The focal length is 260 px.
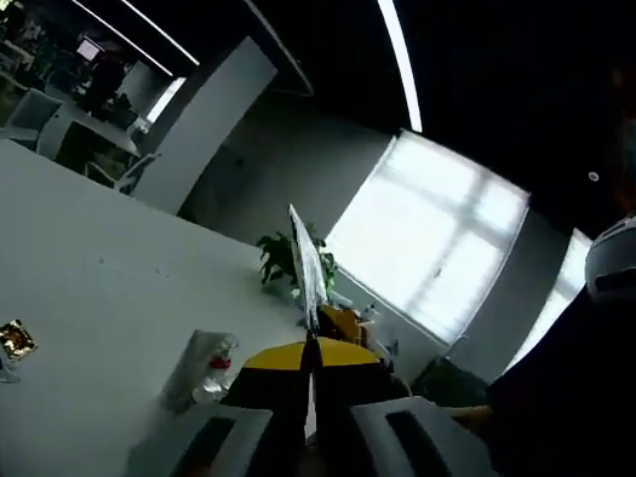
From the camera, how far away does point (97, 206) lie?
25.87 inches

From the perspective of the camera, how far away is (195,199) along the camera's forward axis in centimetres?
380.5

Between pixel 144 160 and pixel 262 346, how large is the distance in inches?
67.07

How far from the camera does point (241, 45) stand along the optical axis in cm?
235.8

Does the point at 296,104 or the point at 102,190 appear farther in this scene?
the point at 296,104

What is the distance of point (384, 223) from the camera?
2.712 metres

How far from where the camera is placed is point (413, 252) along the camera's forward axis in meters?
2.517

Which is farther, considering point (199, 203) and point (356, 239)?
point (199, 203)

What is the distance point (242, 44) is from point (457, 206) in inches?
123.52

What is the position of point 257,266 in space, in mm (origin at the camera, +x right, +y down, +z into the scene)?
(-345, 165, 1434)

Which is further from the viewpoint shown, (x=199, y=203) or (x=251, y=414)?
(x=199, y=203)

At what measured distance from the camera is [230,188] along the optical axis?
11.766 ft

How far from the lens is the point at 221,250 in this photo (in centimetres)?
126.4

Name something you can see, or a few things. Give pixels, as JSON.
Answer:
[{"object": "packet", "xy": [309, 265]}, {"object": "white desk", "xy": [79, 296]}]

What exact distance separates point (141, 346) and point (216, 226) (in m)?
3.350

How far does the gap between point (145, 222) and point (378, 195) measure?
241.2 cm

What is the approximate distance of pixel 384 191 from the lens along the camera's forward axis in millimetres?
2791

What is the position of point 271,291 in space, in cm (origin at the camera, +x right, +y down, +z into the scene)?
(-22.1, 25.7, 121.3)
